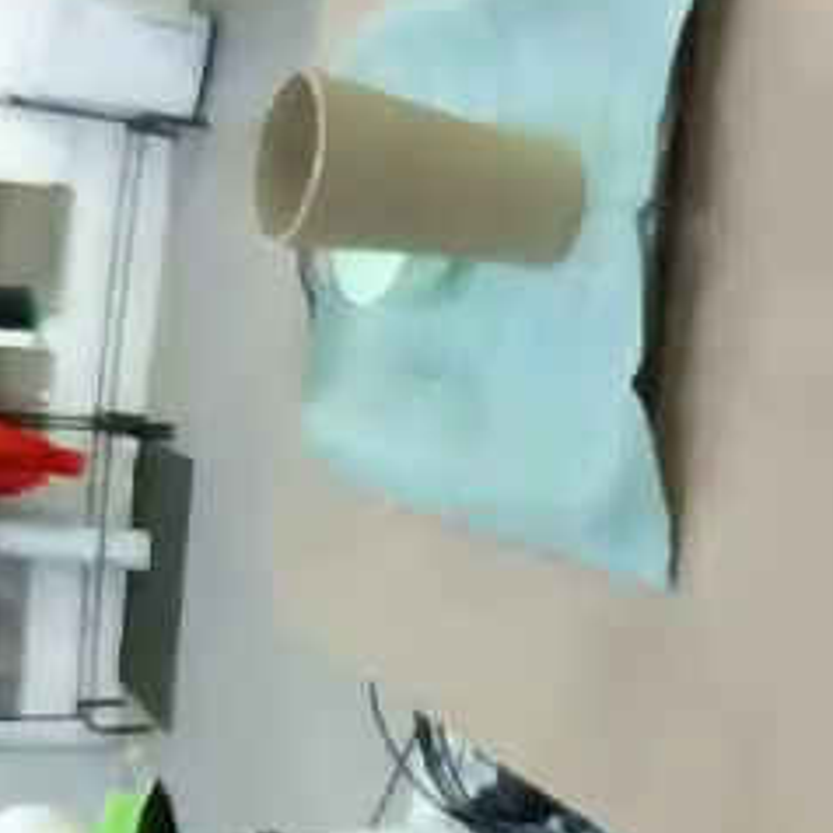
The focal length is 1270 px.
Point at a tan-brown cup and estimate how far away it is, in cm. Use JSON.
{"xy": [362, 169], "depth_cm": 56.8}
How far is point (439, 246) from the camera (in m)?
0.634
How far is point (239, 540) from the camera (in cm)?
344.7
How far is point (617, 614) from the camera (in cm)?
62.7
